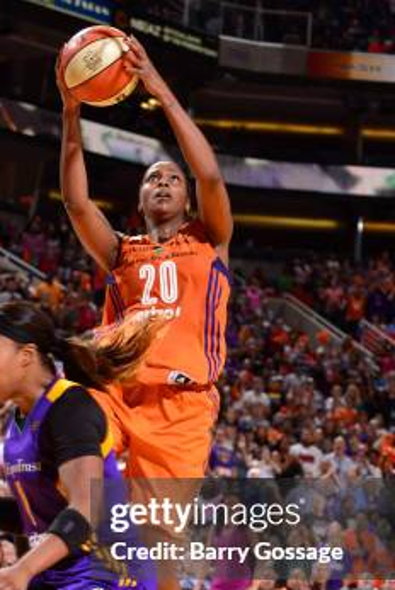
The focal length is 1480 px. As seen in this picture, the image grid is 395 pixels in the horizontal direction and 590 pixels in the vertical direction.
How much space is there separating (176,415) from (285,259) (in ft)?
110

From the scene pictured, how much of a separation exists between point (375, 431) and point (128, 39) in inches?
732

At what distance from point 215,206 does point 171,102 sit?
0.52 metres

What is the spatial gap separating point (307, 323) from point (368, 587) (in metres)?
17.4

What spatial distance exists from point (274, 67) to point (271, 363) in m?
13.4

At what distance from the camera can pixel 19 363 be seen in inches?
200

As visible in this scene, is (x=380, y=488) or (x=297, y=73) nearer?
(x=380, y=488)

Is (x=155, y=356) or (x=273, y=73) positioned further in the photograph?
(x=273, y=73)

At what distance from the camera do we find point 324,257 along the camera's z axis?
39.9 metres

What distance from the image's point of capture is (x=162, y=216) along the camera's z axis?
678 centimetres

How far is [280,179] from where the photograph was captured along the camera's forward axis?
40.4 meters

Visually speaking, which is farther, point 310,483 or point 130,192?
point 130,192

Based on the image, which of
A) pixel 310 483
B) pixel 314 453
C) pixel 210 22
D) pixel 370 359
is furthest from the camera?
pixel 210 22

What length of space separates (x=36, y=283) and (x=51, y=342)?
816 inches

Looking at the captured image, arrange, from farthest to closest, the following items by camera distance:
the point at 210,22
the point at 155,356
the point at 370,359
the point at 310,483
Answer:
the point at 210,22, the point at 370,359, the point at 310,483, the point at 155,356

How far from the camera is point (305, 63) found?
131 ft

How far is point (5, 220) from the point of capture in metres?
34.0

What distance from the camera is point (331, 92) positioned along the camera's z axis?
42787mm

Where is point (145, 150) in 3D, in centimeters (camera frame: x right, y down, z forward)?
(-129, -359, 3697)

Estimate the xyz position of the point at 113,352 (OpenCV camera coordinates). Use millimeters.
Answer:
(-300, 206, 5261)

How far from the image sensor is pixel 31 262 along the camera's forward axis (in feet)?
95.7

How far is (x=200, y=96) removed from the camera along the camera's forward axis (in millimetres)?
42714

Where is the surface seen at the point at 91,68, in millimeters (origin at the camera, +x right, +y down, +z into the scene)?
(-460, -977, 6432)
